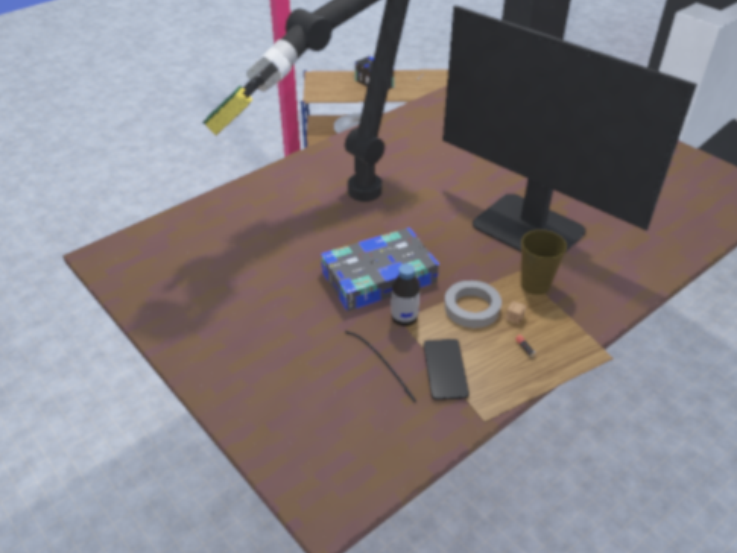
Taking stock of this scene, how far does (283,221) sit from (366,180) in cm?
22.2

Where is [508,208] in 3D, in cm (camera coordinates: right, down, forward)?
(33.0, -15.9, 173.5)

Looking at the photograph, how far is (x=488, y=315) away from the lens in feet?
4.76

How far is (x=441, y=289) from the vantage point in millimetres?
1544

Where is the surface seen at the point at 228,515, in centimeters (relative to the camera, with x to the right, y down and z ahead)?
(-41.3, 70.7, 212.8)

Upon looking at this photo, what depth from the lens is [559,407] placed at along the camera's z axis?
2425 mm

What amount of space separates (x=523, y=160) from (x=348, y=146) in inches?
15.72

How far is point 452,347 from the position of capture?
140.8 cm

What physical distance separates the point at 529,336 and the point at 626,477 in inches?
41.15

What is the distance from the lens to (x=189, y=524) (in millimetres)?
2106

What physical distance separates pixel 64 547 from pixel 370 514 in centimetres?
131.2

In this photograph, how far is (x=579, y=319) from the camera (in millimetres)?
1478

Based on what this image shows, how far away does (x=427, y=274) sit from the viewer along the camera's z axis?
1531 mm

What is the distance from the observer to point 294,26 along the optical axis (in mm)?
1459

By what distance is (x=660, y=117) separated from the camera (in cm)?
134.0

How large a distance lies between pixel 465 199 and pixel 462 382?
58.1 centimetres

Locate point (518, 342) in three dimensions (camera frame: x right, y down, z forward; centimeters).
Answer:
(29.2, 12.8, 141.6)
